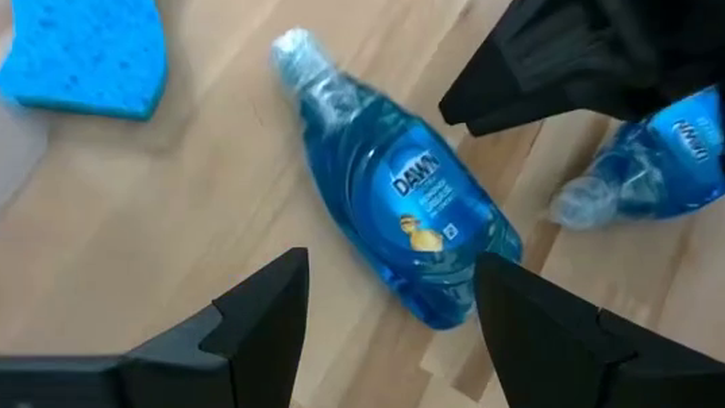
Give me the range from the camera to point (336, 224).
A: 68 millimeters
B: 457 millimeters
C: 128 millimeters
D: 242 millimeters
D
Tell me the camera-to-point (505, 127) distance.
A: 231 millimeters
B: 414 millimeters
A
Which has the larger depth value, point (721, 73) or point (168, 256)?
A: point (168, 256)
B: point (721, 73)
A
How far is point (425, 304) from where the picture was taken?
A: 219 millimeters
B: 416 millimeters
A
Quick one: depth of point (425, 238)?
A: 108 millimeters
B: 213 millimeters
B
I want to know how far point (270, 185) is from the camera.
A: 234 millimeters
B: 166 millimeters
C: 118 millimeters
A
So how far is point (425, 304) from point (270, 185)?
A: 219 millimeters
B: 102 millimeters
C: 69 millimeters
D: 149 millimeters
B
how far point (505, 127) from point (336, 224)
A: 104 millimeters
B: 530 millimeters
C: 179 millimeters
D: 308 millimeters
A
